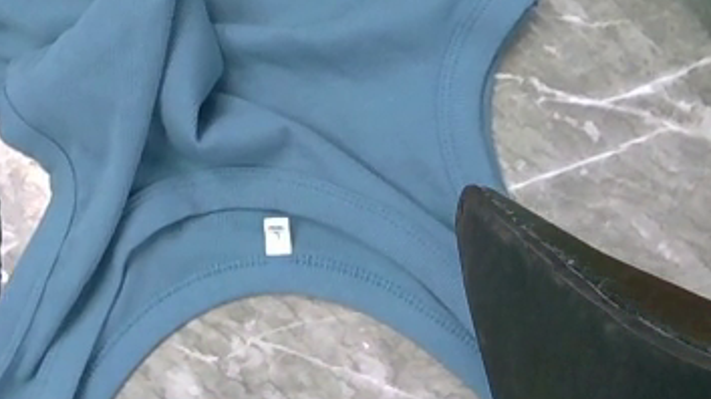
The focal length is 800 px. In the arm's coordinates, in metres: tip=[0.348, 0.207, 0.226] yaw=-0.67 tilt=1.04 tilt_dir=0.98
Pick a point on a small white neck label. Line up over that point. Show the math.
Small white neck label: at (276, 236)
Going straight down, the gripper lands at: (308, 220)
Offset right in the picture ≈ -0.015 m
Offset up in the picture ≈ -0.007 m
Picture right, in the arm's axes = (cos(yaw), sin(yaw)) = (cos(-0.67), sin(-0.67)) = (0.784, -0.621)
Picture up, in the arm's axes = (-sin(yaw), cos(yaw)) = (0.621, 0.784)
Move = offset right × picture right + offset up × picture up = -0.015 × (0.784, -0.621) + (-0.007) × (0.621, 0.784) = (-0.016, 0.004) m
Goal = tip + move = (0.348, 0.207) + (-0.016, 0.004) = (0.332, 0.211) m
Distance to move = √((-0.016)² + 0.004²) = 0.016 m
Lined up before the move (within 0.02 m)? 0.016 < 0.02, so yes
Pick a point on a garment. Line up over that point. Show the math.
Garment: at (232, 99)
Going straight down, the gripper lands at: (308, 220)
Offset right in the picture ≈ -0.033 m
Offset up in the picture ≈ 0.053 m
Picture right, in the arm's axes = (cos(yaw), sin(yaw)) = (cos(-0.67), sin(-0.67)) = (0.784, -0.621)
Picture up, in the arm's axes = (-sin(yaw), cos(yaw)) = (0.621, 0.784)
Move = offset right × picture right + offset up × picture up = -0.033 × (0.784, -0.621) + 0.053 × (0.621, 0.784) = (0.007, 0.062) m
Goal = tip + move = (0.348, 0.207) + (0.007, 0.062) = (0.355, 0.269) m
Distance to move = √(0.007² + 0.062²) = 0.062 m
Lined up before the move (within 0.02 m)? 0.062 ≥ 0.02, so no
